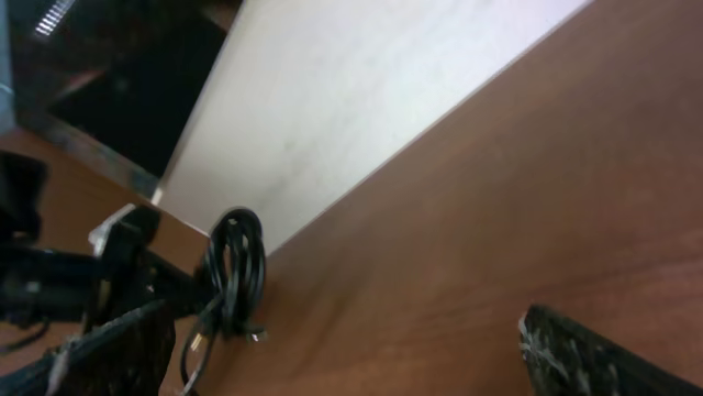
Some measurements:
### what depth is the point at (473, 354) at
Approximately 28.3 cm.

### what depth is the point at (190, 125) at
Approximately 82.1 cm.

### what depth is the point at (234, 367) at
Approximately 71.9 cm.

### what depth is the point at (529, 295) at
Approximately 27.4 cm.

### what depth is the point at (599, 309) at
Approximately 22.7 cm.

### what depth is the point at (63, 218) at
Approximately 91.8 cm.

